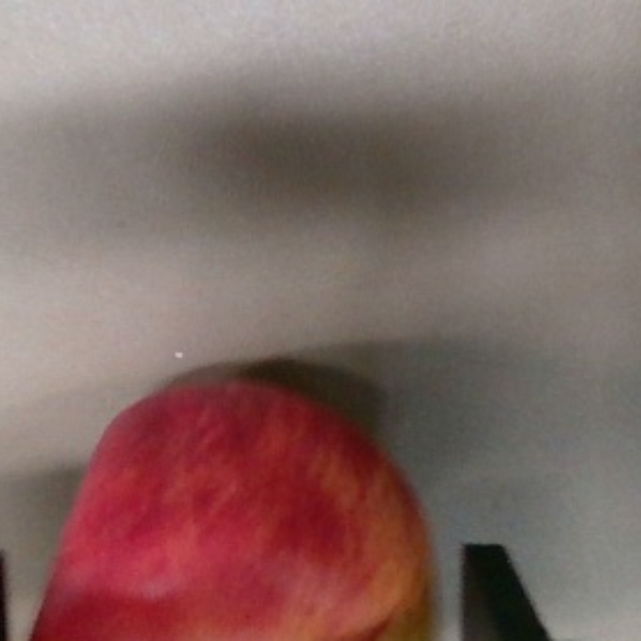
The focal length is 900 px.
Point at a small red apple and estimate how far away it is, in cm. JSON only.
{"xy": [236, 621], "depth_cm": 12.3}
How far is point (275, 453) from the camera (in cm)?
14.3
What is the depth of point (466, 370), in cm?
17.9
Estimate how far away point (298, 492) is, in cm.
13.7
